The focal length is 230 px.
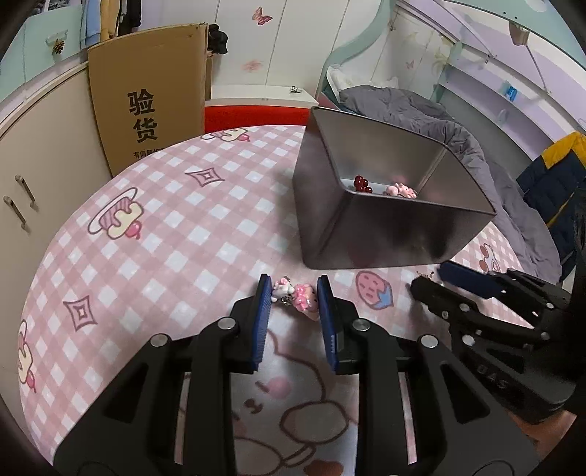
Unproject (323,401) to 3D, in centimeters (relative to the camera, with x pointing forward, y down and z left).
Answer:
(9.1, 9.2, -1.5)

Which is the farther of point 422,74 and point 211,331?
point 422,74

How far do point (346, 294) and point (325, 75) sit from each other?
1573mm

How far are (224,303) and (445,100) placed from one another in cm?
234.2

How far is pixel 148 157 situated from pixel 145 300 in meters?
0.14

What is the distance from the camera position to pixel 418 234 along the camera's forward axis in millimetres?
124

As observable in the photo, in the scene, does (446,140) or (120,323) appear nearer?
(120,323)

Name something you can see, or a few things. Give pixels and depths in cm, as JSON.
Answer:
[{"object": "pink charm", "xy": [299, 298], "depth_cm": 11.8}, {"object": "metal tin", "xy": [366, 234], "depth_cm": 11.7}, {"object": "tabletop", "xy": [164, 227], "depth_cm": 13.7}, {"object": "cardboard box", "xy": [143, 117], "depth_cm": 62.5}]

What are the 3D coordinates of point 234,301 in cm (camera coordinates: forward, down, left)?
(11.9, 4.2, 3.3)

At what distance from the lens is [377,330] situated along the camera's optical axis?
2.83 inches

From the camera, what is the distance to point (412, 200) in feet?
0.33

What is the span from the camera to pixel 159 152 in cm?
18.4

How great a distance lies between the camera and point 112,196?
141 mm

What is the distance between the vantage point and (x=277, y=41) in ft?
3.48

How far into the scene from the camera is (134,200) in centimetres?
14.5

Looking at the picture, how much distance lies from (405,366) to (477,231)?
13.4cm

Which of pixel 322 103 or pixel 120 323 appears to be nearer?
pixel 120 323

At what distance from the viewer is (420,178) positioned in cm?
20.9
